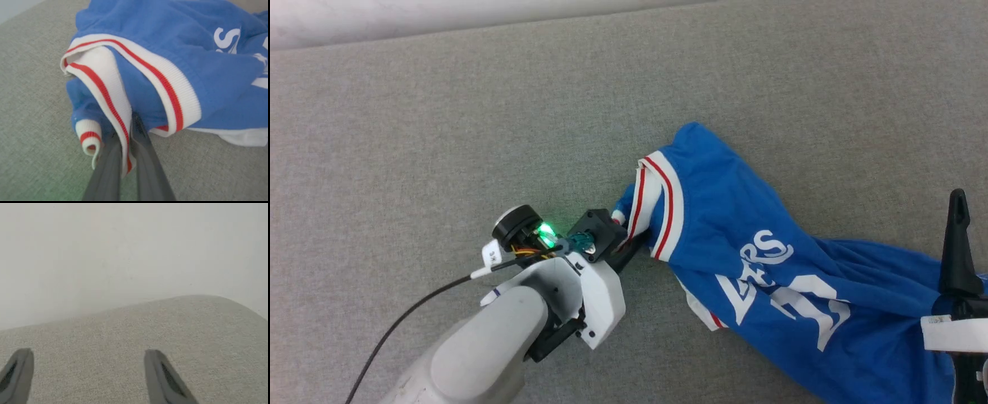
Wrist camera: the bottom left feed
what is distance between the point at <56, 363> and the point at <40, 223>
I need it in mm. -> 230 millimetres
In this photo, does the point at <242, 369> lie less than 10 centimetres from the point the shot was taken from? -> nope
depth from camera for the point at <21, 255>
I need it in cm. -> 45.5 centimetres
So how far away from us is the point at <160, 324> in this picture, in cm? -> 40.5 centimetres
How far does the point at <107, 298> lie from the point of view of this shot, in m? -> 0.530 metres
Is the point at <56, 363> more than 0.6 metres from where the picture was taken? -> nope
